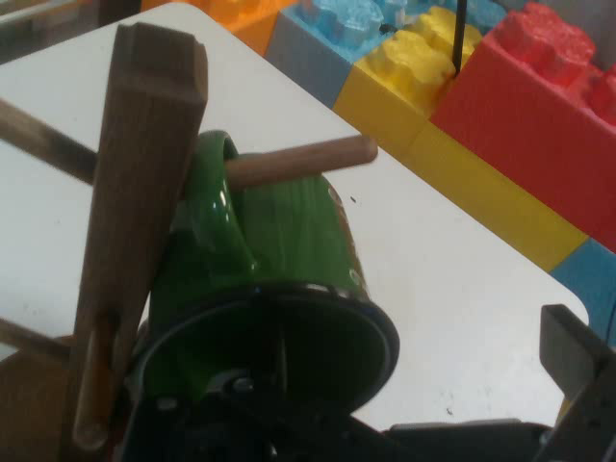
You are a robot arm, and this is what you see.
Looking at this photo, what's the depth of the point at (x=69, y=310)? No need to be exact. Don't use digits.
forty-two centimetres
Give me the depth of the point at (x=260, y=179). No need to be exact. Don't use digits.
seventeen centimetres
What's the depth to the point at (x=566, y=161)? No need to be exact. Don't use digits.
eighty-four centimetres
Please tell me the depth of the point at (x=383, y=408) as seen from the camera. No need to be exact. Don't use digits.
forty-seven centimetres
